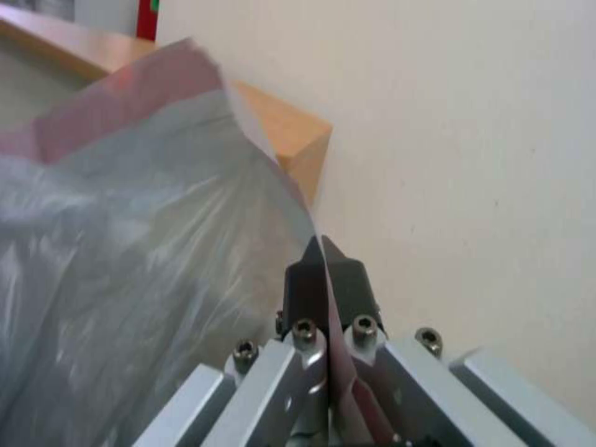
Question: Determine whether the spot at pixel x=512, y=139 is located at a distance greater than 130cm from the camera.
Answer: No.

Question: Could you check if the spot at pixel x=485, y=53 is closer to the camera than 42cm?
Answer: No.

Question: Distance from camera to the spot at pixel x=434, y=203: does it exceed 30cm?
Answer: Yes.

